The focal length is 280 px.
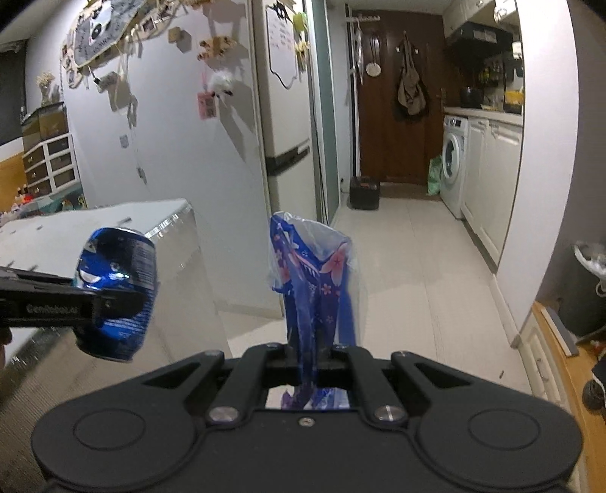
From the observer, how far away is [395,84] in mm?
2274

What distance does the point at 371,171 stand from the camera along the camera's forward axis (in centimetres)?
279.0

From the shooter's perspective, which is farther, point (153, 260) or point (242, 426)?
point (153, 260)

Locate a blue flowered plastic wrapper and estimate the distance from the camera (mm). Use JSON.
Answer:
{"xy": [314, 288], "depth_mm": 118}

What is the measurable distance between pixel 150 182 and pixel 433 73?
2.67 meters

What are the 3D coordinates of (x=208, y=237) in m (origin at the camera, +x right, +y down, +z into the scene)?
(-0.424, -0.109, 1.130)

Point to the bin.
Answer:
[587,288]

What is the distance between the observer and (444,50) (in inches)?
77.28

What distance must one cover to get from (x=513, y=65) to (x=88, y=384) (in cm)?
272.1

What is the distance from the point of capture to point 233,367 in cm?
8.4

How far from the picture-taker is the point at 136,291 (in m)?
0.20

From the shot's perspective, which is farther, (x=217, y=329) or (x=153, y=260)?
(x=217, y=329)

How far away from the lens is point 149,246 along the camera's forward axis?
218 mm

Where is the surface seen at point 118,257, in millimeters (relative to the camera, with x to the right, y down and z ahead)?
(-154, -5, 190)

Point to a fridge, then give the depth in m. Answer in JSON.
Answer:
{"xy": [288, 125], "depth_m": 1.021}

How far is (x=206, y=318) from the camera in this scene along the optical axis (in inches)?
19.36

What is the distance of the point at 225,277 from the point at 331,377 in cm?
119.5

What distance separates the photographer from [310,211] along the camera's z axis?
152.0cm

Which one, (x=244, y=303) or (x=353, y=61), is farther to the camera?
(x=353, y=61)

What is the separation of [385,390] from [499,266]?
4.951ft
